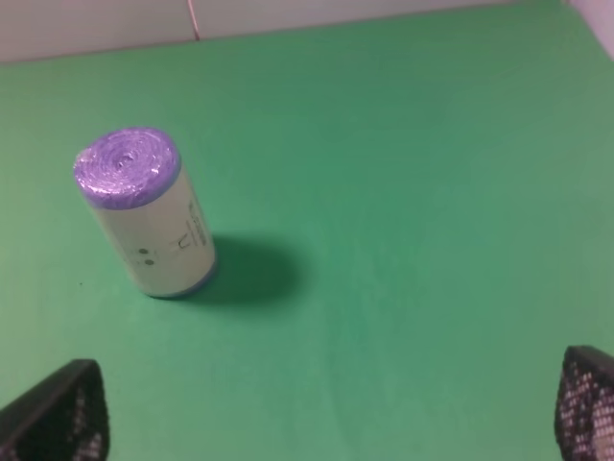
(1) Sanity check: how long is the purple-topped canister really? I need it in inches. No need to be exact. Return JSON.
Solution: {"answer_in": 5}
